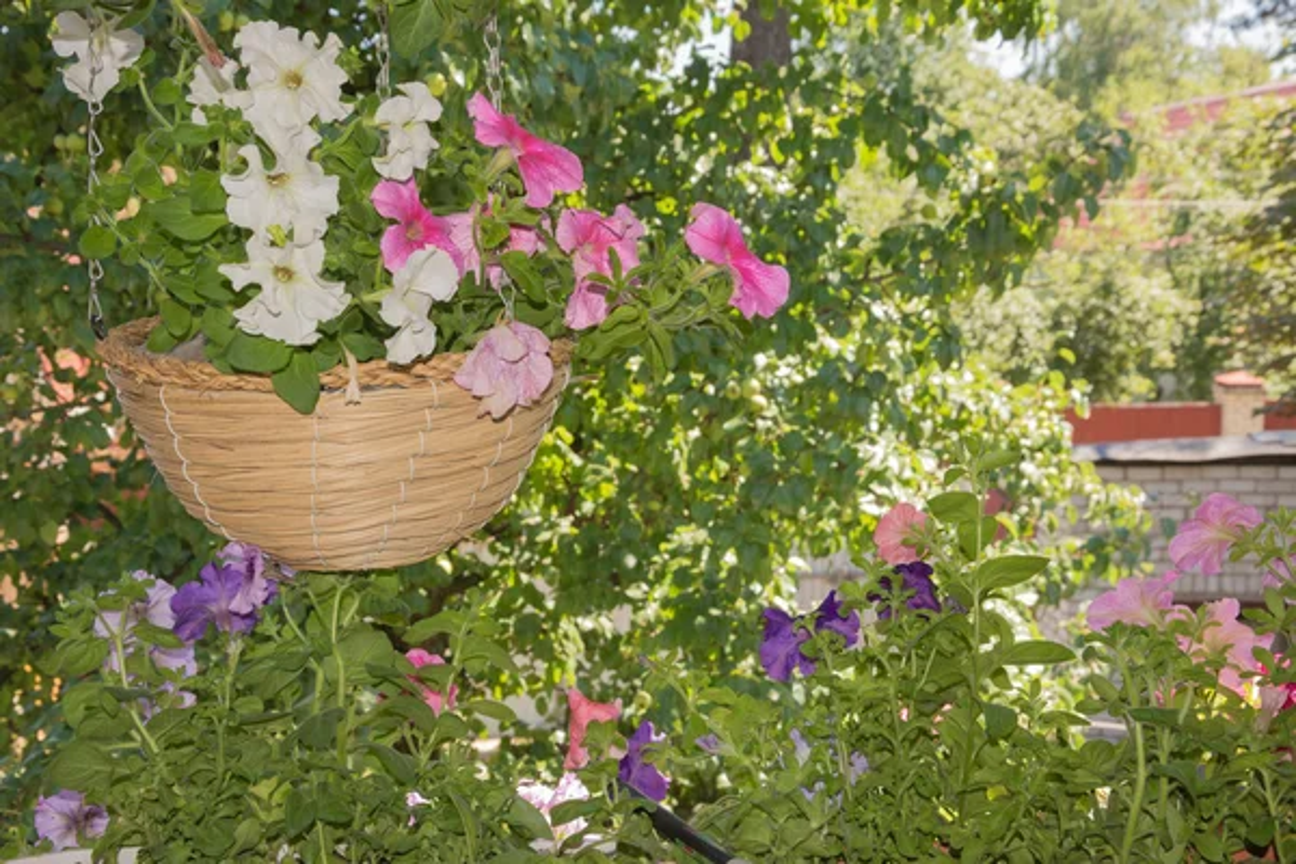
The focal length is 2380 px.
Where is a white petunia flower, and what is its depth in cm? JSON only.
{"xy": [286, 290], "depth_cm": 140.1}
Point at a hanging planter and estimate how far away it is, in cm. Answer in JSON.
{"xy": [329, 454], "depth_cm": 144.2}
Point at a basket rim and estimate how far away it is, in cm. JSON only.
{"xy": [212, 379], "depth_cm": 142.5}
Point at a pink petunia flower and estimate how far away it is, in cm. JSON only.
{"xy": [597, 258], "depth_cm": 151.6}
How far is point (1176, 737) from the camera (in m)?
1.37
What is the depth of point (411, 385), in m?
1.44
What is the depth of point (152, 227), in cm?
146.1
